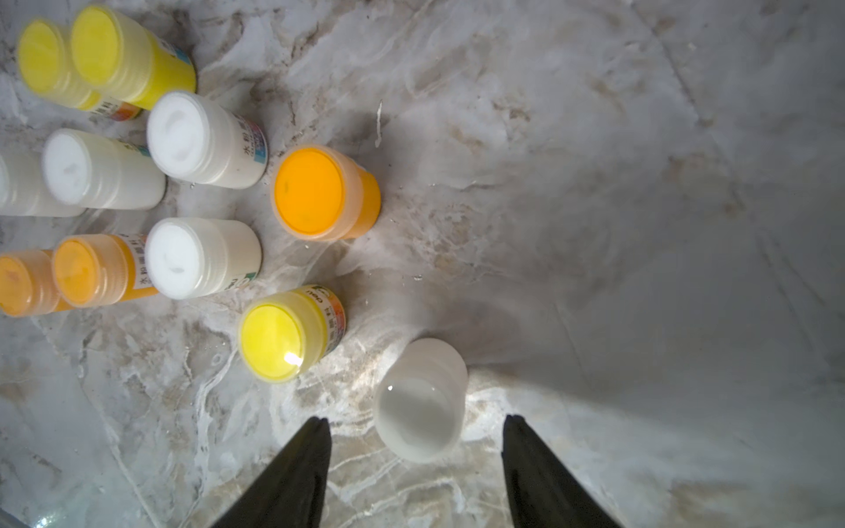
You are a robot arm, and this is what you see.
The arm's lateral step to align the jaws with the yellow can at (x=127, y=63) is 13 centimetres left.
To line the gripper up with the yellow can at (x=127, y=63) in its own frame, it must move 10 centimetres up.
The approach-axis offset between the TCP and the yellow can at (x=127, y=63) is 9 centimetres.
